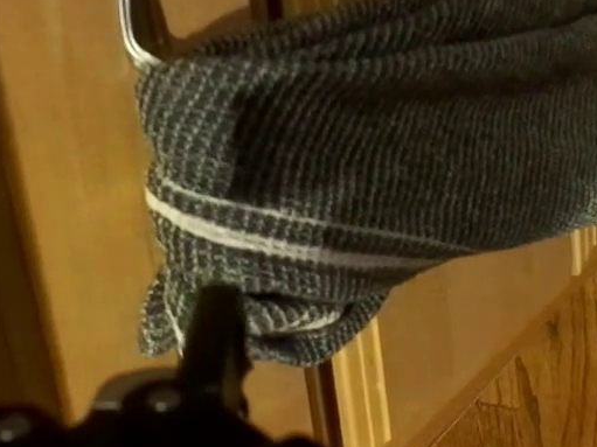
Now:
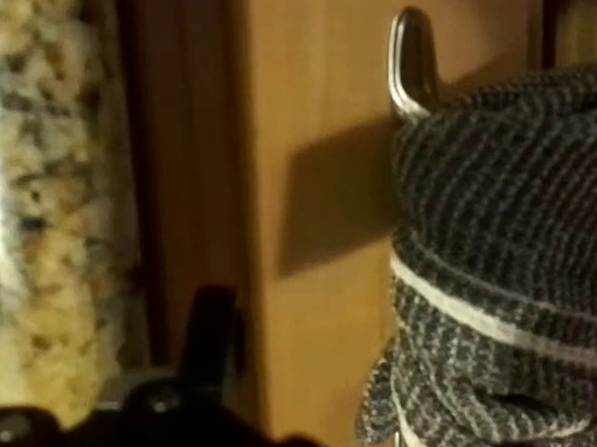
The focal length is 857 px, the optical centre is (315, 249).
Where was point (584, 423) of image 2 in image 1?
[335, 314]
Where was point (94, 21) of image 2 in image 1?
out of view
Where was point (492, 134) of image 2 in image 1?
[209, 76]
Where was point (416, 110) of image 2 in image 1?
[149, 60]
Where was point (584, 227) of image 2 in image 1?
[304, 144]
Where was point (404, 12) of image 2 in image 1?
out of view
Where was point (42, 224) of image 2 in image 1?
out of view
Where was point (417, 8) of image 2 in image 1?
out of view
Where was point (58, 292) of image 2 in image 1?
out of view
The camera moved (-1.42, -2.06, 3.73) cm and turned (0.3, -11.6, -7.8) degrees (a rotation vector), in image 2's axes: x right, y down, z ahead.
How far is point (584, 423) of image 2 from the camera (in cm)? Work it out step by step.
Match in image 1: (335, 314)
Lens distortion: small
Without the rotation = (335, 314) rotated by (-0.3, 11.6, 7.8) degrees = (502, 334)
Parallax in y = 334 − 423 = -89 px
Pixels from centre = 334 − 249 = 85 px
Depth = (focal length × move down − pixels from centre × move ahead) / parallax = (857 × (-2.06) − 85 × 3.73) / (-89) = (-1765.42 − 317.05) / (-89) = -2082.47 / (-89) = 23.4 cm
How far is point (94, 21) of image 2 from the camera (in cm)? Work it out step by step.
Match in image 1: out of view, so can't triangulate
Depth by eye ≈ 13.6 cm
